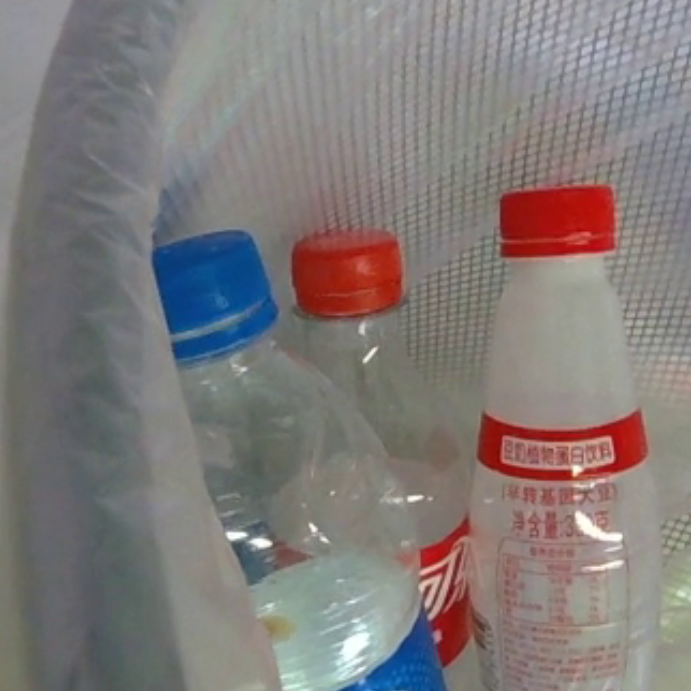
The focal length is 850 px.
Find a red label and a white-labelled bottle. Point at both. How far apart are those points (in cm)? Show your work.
Red label: at (541, 453), depth ≈ 22.1 cm
White-labelled bottle: at (565, 505), depth ≈ 22.0 cm
Gap in the image plane ≈ 1.5 cm
Depth gap = 22.1 - 22.0 = 0.1 cm
Total distance = sqrt(gap in the image plane^2 + depth gap^2) = sqrt(1.5^2 + 0.1^2) = 1.5 cm
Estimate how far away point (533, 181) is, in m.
0.226
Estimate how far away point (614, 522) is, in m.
0.222
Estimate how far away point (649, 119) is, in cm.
21.1
